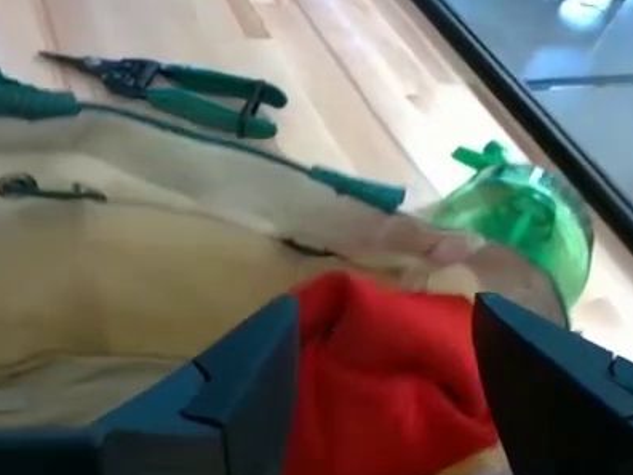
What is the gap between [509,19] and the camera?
8.451ft

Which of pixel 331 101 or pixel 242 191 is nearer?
pixel 242 191

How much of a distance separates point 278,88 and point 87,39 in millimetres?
141

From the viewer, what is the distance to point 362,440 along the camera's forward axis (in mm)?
111

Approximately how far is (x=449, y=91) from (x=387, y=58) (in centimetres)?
6.4

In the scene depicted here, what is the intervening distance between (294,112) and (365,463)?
312 millimetres

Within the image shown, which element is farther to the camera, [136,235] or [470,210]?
[470,210]

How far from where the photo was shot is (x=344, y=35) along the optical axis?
0.47 meters

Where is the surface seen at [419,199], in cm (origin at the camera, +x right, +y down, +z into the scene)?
(7.3, -2.7, 36.2)

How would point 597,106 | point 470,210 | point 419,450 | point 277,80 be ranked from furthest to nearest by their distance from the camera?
1. point 597,106
2. point 277,80
3. point 470,210
4. point 419,450

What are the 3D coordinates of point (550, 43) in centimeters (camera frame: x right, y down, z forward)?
(118.1, -97.4, 252.9)

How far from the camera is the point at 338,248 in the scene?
0.15 metres

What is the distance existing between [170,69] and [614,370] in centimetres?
36.0

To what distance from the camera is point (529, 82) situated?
2.24m

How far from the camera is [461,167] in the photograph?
1.301 feet

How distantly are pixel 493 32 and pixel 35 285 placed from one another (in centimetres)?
265.0

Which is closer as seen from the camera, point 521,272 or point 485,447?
point 485,447

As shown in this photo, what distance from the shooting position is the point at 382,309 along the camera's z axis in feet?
0.39

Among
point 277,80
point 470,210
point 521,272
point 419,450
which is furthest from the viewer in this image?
point 277,80

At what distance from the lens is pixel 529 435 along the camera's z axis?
3.13 inches

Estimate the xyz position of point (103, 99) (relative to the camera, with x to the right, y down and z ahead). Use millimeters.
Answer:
(-140, -91, 349)

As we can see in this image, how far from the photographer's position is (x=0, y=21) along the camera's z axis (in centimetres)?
37.2

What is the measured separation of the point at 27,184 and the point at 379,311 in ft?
0.37
